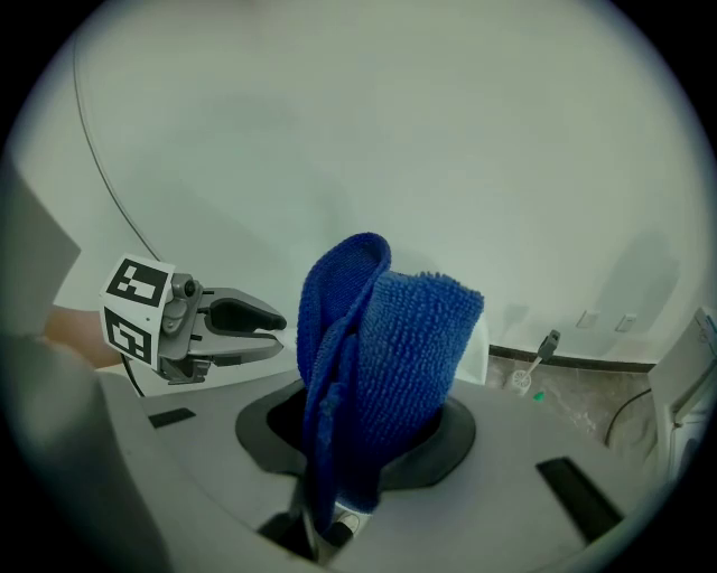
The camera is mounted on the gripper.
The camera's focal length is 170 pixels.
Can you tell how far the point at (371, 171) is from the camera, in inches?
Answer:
Approximately 22.3 in.
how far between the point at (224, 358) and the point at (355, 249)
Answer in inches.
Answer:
Approximately 6.7 in.
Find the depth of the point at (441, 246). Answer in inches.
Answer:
Approximately 23.6 in.
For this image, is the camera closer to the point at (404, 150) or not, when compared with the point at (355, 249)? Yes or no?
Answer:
No.
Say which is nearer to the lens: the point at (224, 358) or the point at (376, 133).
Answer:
The point at (224, 358).
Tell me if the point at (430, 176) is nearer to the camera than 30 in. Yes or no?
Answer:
Yes.
